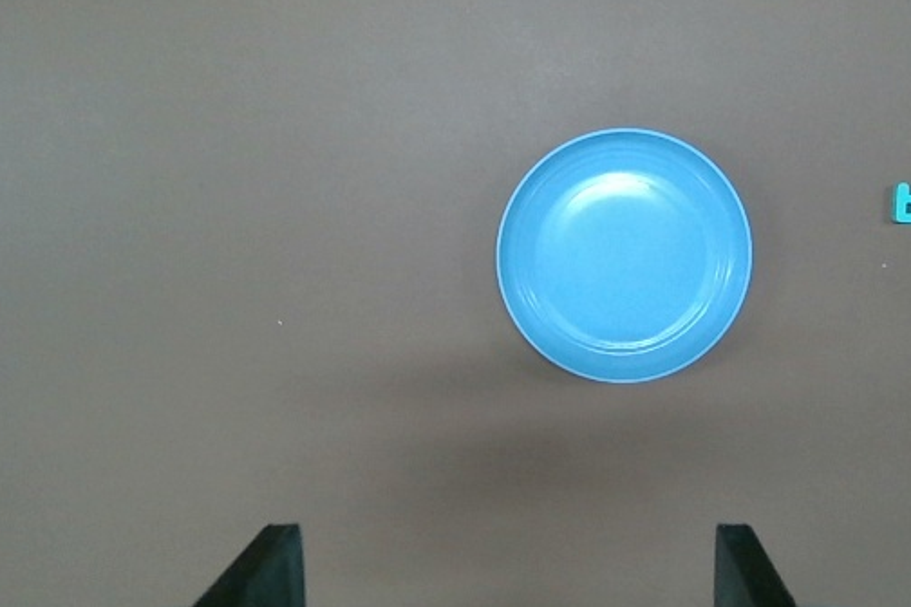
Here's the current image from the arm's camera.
For a student exercise: find the displacement, in the gripper frame, from the fingertips to the blue plate near x=624, y=239. [millimeters] 64 mm to the right, then 56 mm up, then 398 mm forward
